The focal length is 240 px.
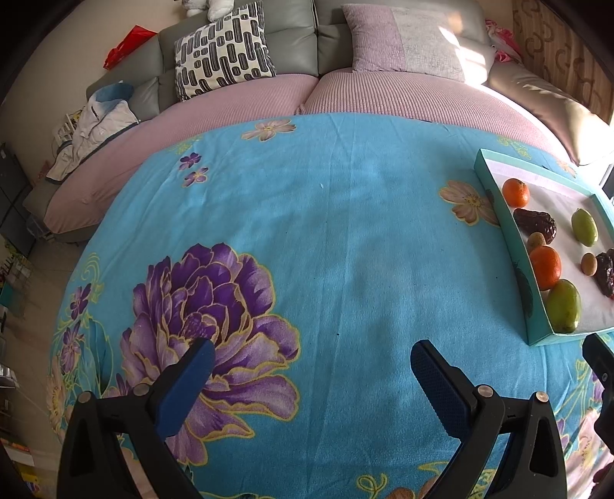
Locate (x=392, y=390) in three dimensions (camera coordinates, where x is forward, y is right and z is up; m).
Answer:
(0.130, 0.052, -0.076)

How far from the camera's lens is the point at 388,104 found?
364 mm

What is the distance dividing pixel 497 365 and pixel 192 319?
9.47 inches

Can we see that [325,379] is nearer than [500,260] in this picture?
Yes

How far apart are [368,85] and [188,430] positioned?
0.677m

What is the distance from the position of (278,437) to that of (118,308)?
0.677ft

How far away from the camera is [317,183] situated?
243 millimetres

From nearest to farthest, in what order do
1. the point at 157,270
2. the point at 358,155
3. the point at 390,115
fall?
the point at 157,270, the point at 358,155, the point at 390,115

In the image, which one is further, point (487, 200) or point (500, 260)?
point (487, 200)

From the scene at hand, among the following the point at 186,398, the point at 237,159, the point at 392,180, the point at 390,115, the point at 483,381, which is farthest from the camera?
the point at 390,115

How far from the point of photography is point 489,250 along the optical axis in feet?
0.565

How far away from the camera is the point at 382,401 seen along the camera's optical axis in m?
0.128

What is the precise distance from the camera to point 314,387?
0.455 feet

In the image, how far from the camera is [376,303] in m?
0.164

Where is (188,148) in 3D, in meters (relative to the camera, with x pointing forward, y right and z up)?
(0.340, -0.221, 0.220)

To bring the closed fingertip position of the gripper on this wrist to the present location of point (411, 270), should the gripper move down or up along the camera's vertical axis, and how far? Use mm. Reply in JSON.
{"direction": "up", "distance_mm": 35}

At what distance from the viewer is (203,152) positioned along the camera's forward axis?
0.322m

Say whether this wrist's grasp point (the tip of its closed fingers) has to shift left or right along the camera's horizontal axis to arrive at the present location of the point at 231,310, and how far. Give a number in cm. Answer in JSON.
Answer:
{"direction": "left", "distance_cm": 6.2}

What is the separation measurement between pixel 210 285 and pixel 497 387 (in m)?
0.242

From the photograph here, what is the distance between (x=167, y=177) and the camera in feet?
0.987

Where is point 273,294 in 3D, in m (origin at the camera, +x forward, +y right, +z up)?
(0.178, -0.028, -0.018)

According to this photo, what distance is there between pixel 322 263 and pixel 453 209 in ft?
0.487

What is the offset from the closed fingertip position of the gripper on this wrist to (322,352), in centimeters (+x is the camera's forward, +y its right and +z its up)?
(2.0, 0.8, -2.0)

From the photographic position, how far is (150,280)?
0.653 ft

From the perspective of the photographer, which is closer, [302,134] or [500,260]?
[500,260]

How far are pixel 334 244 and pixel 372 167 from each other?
123 millimetres

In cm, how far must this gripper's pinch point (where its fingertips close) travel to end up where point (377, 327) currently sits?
5.2
